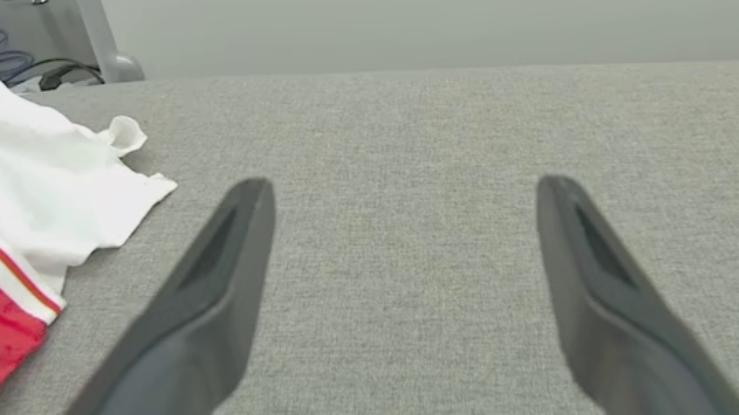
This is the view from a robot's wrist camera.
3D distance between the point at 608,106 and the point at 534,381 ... 21cm.
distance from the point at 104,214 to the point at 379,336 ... 16cm.
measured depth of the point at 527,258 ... 30cm.
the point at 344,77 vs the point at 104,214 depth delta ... 14cm.
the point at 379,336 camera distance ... 28cm.
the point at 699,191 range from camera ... 33cm.
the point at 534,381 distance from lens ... 26cm.
